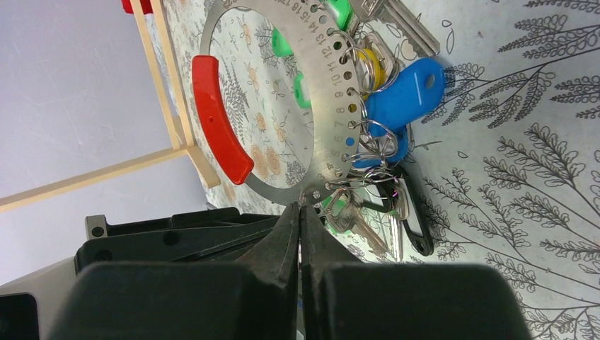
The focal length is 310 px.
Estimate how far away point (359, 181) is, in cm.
15.9
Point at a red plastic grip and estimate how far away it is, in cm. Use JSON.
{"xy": [206, 70], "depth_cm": 18.1}
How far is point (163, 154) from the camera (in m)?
0.601
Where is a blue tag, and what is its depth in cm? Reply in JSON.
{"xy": [409, 99], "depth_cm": 12.3}
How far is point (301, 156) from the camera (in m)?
0.245
